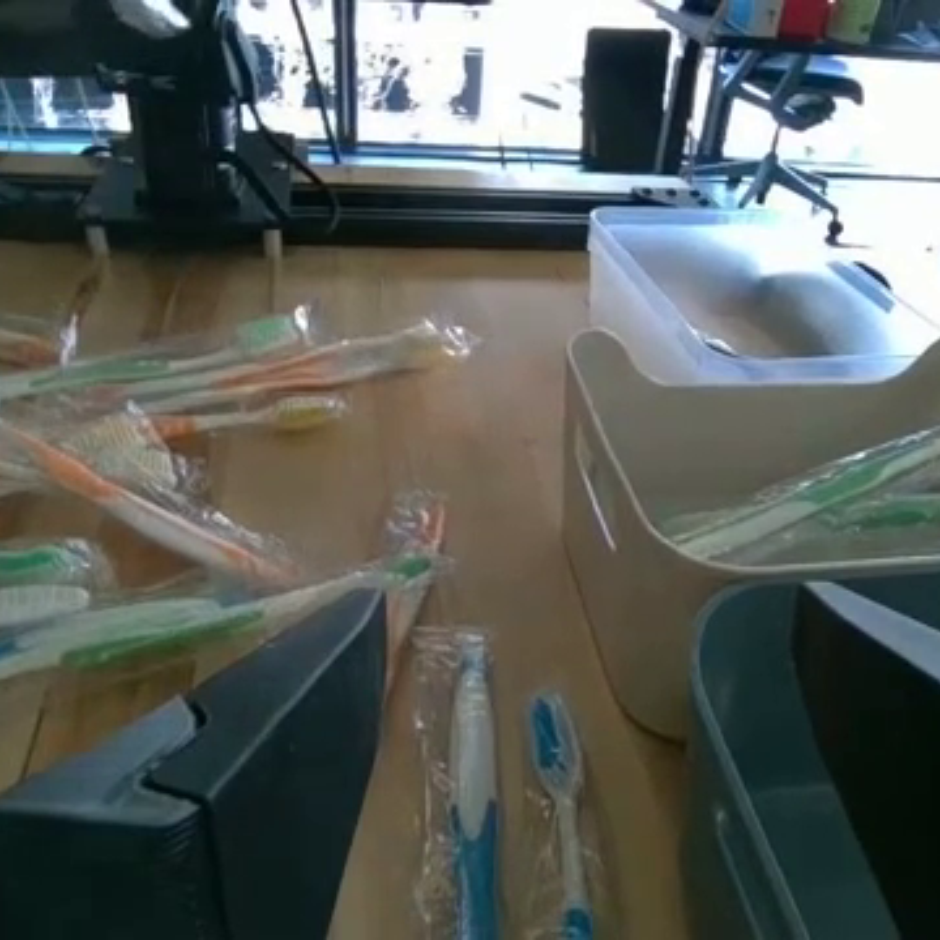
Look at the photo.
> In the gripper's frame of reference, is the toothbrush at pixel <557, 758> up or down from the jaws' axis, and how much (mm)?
The TCP, moving up or down in the gripper's own frame to center on the toothbrush at pixel <557, 758>, needs to go 111 mm down.
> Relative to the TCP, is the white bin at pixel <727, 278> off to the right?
Yes.
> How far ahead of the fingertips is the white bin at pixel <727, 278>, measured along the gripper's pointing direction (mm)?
The white bin at pixel <727, 278> is 435 mm ahead.
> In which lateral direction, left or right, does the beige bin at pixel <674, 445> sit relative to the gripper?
Right for the beige bin at pixel <674, 445>.
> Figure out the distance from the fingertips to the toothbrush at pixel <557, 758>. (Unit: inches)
Something like 6.1 in.
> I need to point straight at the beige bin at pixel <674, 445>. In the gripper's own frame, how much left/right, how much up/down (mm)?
To line the gripper up with the beige bin at pixel <674, 445> in its own frame, it should move 51 mm right and 59 mm down.
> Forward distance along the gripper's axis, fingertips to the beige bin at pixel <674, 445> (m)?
0.240 m or so.
